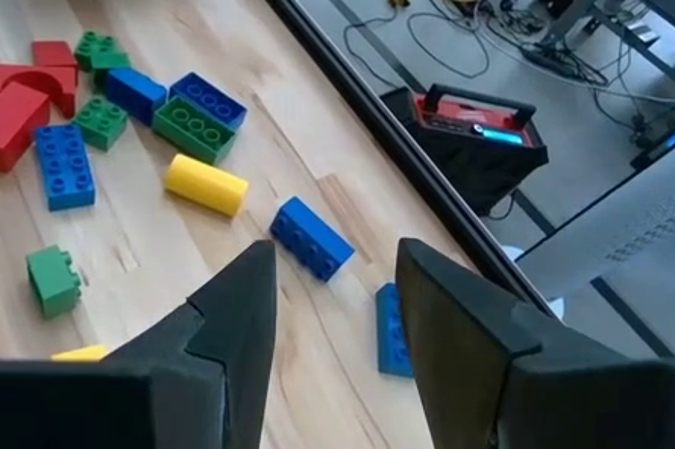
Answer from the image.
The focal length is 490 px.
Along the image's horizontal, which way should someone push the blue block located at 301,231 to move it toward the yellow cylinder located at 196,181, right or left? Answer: left
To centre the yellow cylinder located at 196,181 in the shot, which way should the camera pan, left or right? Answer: left
